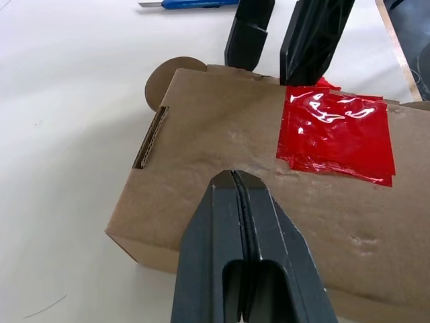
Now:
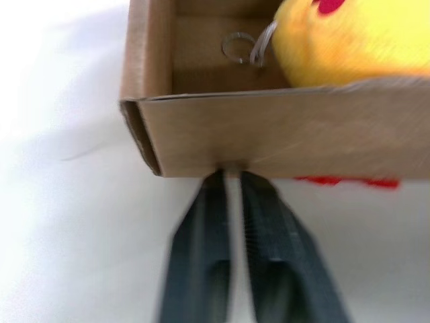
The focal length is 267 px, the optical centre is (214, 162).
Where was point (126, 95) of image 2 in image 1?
moved
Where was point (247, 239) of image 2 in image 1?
on the gripper
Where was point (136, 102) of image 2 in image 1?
moved
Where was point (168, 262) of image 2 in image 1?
on the gripper
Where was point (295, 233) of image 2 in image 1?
on the gripper
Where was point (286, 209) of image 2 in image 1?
on the gripper
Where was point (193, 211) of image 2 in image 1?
on the gripper
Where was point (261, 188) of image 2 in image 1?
on the gripper
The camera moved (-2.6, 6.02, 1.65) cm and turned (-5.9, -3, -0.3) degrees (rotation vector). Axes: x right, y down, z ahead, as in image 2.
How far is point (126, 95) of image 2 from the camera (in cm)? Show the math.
Same point in image 1: it moved, so can't triangulate
Depth ~ 6.0 cm
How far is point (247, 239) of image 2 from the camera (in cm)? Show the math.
Same point in image 1: it moves with the camera, so can't triangulate
Depth ~ 7.2 cm
